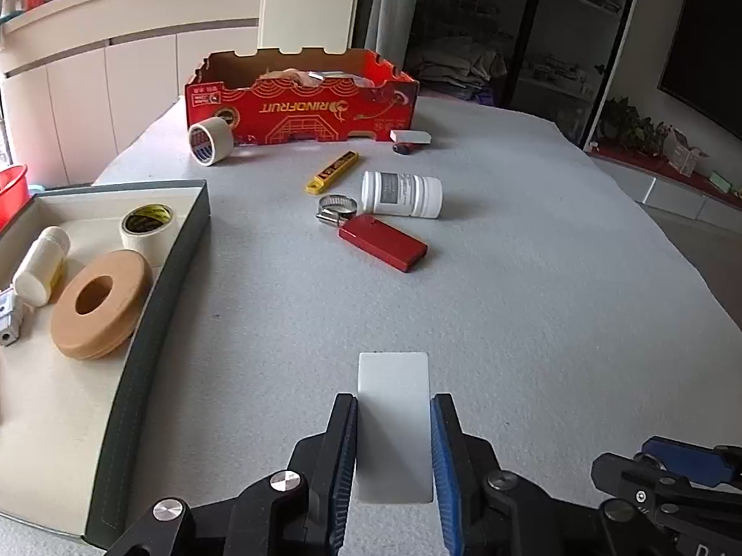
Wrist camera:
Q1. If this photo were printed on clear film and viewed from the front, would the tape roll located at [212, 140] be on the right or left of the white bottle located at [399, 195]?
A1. left

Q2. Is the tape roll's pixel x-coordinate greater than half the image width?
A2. no

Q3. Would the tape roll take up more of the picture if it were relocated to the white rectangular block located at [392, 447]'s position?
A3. yes

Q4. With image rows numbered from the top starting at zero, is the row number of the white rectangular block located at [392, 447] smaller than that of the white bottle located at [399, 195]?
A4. no

